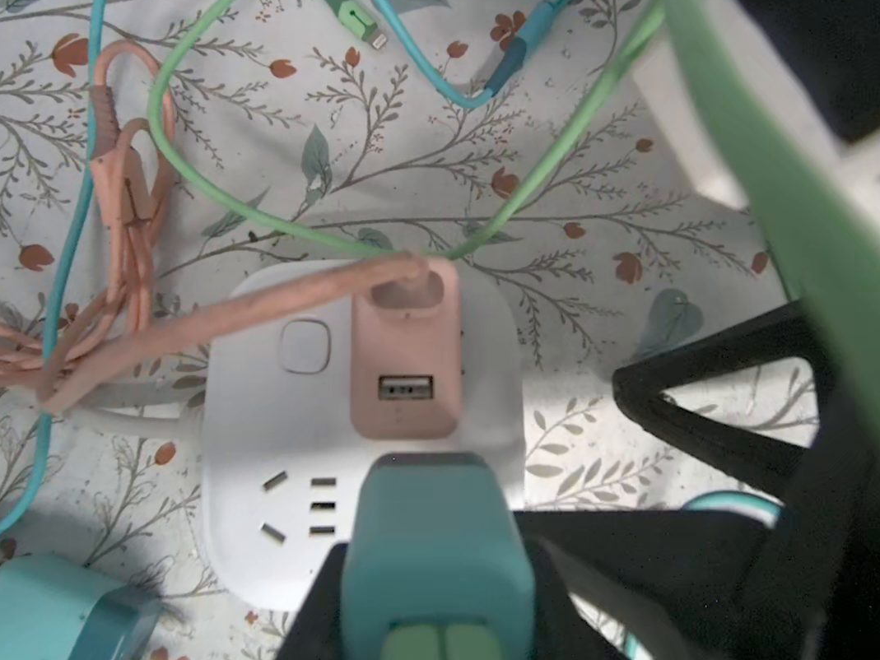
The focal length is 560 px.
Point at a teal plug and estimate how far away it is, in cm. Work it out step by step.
Location: (435, 535)
Edges: (342, 603), (534, 603)
Size in pixels = 534 − 342 = 192 px
Real size ≈ 2.6 cm
Distance = focal length × real size ÷ size in pixels = 560 × 2.6 ÷ 192 = 7.6 cm
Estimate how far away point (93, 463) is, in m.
0.192
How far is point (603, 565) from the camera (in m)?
0.095
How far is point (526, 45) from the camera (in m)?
0.210
